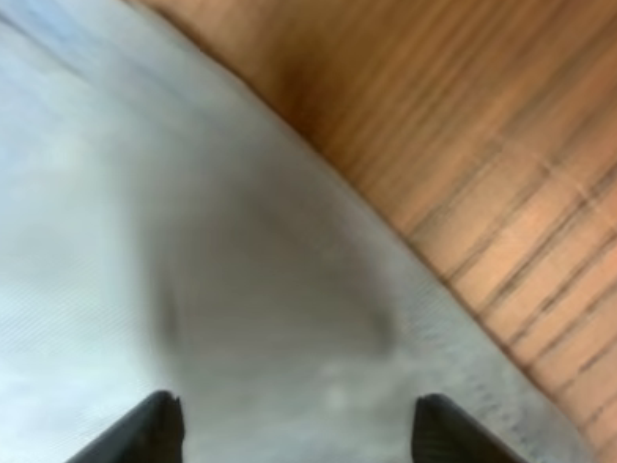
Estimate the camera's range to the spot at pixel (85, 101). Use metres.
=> 0.093 metres.
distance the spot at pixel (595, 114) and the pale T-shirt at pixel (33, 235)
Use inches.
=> 4.4 inches.
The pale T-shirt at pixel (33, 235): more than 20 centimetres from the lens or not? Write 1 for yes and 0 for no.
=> 0
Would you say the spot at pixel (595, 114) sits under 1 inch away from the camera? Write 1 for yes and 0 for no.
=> 0
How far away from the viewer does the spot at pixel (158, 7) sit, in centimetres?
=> 8.7 centimetres.
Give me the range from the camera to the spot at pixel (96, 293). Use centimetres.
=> 10.8 centimetres.
